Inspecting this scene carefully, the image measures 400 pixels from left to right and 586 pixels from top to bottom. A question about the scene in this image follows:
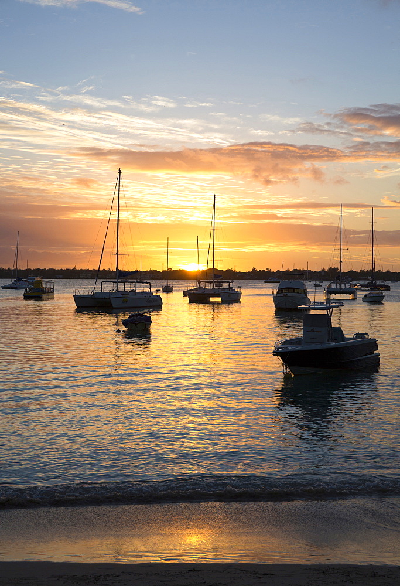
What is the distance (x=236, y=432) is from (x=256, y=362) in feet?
47.1

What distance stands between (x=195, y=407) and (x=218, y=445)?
4.68 metres

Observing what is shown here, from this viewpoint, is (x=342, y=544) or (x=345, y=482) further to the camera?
(x=345, y=482)

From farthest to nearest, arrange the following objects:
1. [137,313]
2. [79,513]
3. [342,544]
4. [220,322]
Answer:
[220,322] → [137,313] → [79,513] → [342,544]

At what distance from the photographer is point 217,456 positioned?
13.2m

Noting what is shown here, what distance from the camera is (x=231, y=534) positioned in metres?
8.51

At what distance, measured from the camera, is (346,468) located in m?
12.3

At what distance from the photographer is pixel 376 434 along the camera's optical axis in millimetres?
15539

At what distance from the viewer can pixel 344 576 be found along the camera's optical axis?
678 centimetres

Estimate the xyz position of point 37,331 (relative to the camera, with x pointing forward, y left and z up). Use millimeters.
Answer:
(45688, 15117, -3616)

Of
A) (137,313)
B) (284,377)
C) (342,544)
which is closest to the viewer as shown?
(342,544)

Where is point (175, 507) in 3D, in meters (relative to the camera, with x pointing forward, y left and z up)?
(9.91, 0.50, -4.32)

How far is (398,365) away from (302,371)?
25.5ft

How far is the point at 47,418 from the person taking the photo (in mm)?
16891

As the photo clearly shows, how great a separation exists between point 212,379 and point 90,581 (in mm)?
18172

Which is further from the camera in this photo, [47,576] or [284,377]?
[284,377]

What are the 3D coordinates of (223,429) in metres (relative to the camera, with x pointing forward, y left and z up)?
(15.99, -0.76, -4.43)

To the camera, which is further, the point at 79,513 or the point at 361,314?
the point at 361,314

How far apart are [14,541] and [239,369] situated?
65.5 feet

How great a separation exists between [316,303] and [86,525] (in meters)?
19.5

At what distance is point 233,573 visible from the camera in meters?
6.84

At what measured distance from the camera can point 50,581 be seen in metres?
6.54

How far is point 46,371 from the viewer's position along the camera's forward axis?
2573cm
